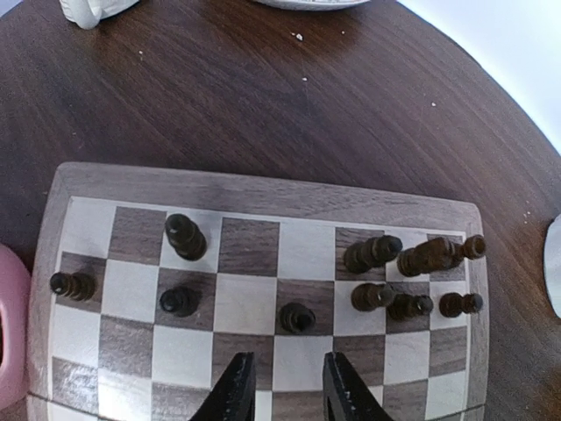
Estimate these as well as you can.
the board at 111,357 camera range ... 0.12 m
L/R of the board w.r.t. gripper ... Left
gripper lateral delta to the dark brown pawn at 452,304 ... Right by 0.10 m
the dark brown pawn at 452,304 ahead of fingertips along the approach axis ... 0.05 m
